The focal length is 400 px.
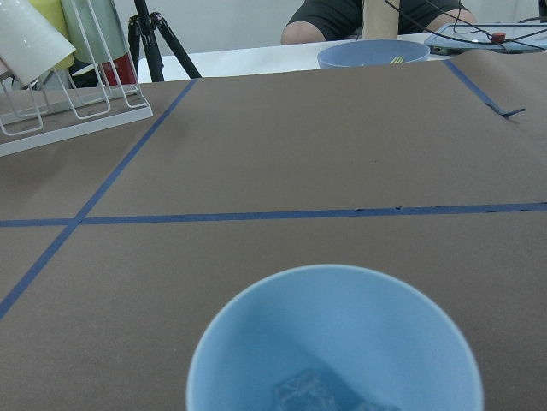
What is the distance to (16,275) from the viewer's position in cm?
29.1

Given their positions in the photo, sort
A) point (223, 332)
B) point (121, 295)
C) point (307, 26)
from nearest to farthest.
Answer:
1. point (223, 332)
2. point (121, 295)
3. point (307, 26)

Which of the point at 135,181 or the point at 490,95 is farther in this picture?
the point at 490,95

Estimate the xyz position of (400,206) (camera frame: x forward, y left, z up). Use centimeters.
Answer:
(31.0, -9.9, 0.1)

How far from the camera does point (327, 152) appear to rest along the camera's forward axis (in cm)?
39.8

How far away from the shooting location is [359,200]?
0.324 m

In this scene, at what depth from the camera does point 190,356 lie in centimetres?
21.8

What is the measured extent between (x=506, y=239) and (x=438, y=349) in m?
0.180

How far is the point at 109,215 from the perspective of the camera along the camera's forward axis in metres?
0.346

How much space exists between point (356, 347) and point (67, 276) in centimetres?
22.5

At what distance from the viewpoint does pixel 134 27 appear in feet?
2.524

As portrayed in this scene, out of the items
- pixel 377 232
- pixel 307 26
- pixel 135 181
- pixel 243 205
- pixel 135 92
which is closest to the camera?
pixel 377 232

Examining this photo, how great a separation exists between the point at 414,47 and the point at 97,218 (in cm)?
65.4

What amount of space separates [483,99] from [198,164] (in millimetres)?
341

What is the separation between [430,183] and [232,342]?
0.849 feet

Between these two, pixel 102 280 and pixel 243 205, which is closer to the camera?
pixel 102 280

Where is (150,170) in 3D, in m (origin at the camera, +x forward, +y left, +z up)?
(0.407, 0.126, 0.038)

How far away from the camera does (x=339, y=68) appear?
2.080 ft

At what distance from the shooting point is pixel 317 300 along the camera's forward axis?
142 mm

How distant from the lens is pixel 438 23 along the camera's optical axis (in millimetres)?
1228

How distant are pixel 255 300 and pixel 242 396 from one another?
0.110 ft

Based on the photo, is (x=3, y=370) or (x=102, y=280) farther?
(x=102, y=280)

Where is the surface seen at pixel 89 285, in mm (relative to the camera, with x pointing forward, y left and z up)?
(273, 127, -53)
